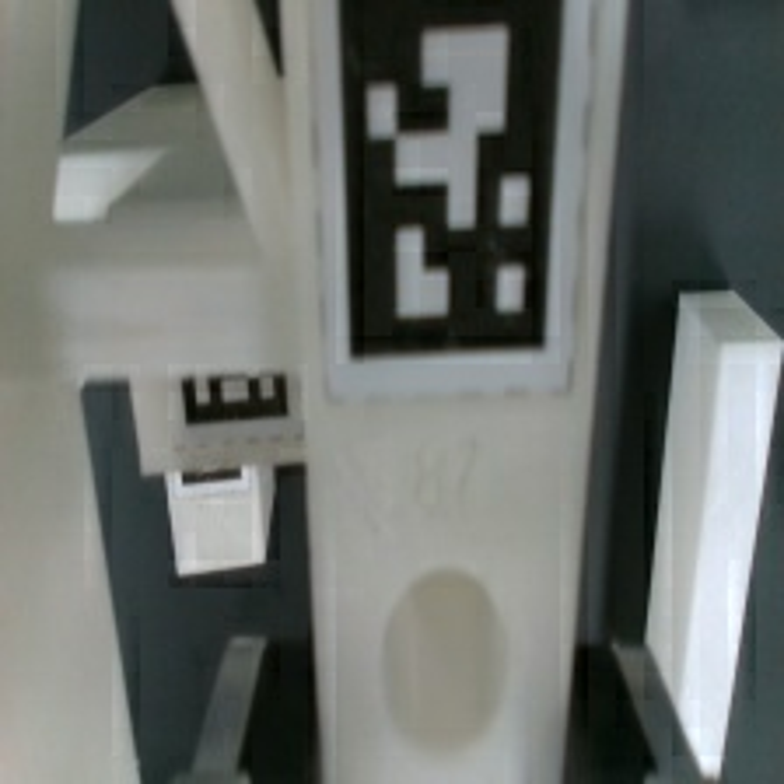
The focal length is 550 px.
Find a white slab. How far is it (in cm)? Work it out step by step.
Pixel: (729, 362)
Opposite edges: (660, 529), (754, 538)
Size in the image = √((754 - 660)² + (538 - 529)²) = 94 px
Real size ≈ 3.4 cm
Depth = focal length · real size / size in the image = 550 · 3.4 / 94 = 19.9 cm
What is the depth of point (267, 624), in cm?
24.2
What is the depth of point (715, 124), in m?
0.196
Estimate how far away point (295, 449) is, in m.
0.108
